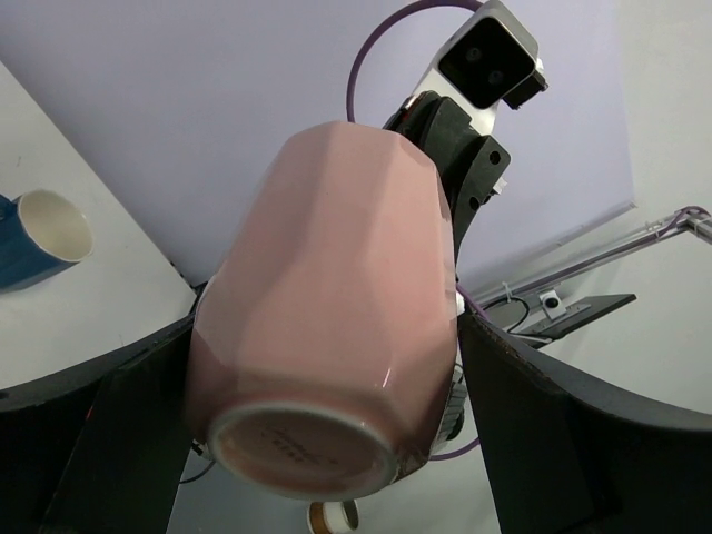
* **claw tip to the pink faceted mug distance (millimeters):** 55
